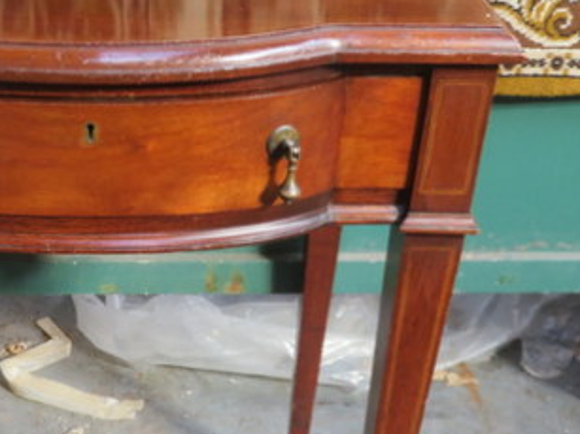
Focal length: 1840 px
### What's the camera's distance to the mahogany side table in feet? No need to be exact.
Approximately 4 feet

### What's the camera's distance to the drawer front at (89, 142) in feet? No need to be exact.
Approximately 4 feet

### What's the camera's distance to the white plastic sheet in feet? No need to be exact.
Approximately 7 feet

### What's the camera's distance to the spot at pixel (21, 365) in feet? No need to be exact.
Approximately 7 feet

